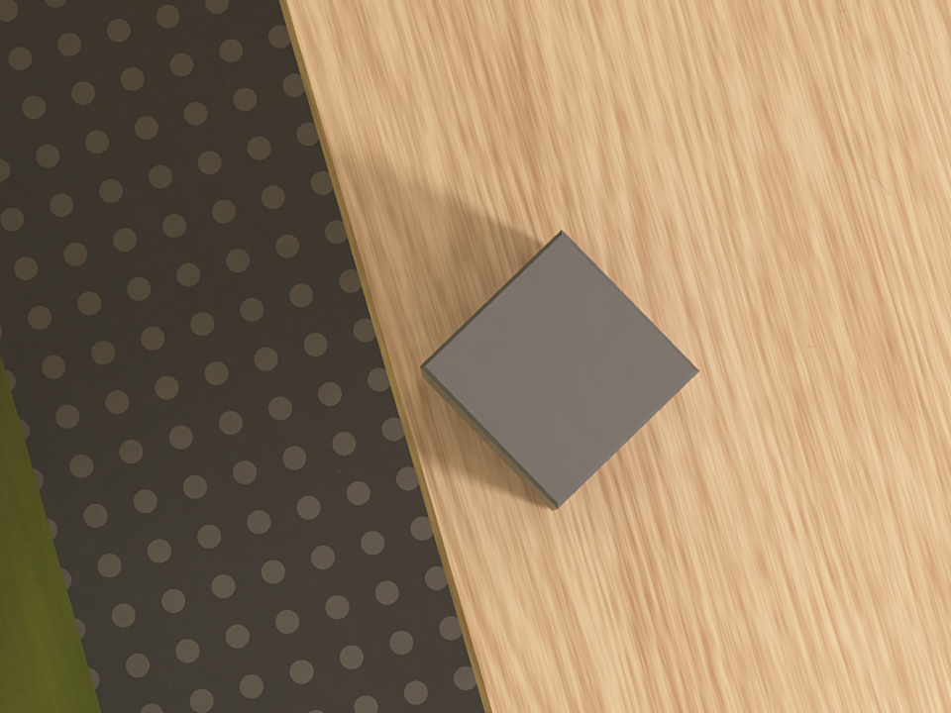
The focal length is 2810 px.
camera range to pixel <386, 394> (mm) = 1491
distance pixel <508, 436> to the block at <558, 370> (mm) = 21
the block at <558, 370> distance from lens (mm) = 721
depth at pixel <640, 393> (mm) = 721
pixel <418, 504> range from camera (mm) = 1487
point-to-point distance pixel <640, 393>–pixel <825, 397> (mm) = 74
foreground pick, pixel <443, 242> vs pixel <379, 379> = pixel <443, 242>
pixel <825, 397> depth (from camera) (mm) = 772
